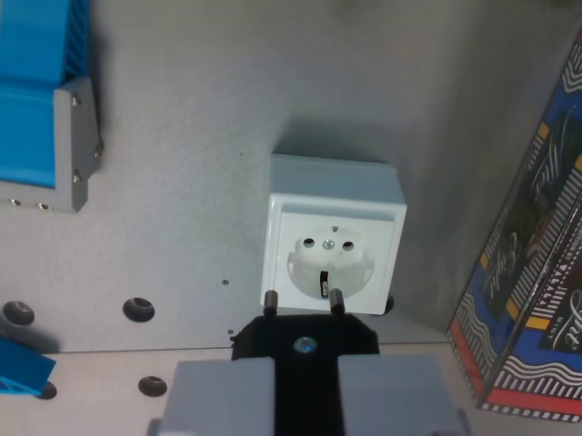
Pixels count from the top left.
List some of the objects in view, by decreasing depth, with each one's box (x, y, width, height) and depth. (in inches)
blue plastic part: [0, 337, 55, 58], 12.4 in
colorful patterned box: [448, 32, 134, 390], 10.1 in
white power socket: [261, 154, 145, 160], 9.4 in
blue plastic part: [0, 0, 89, 188], 8.8 in

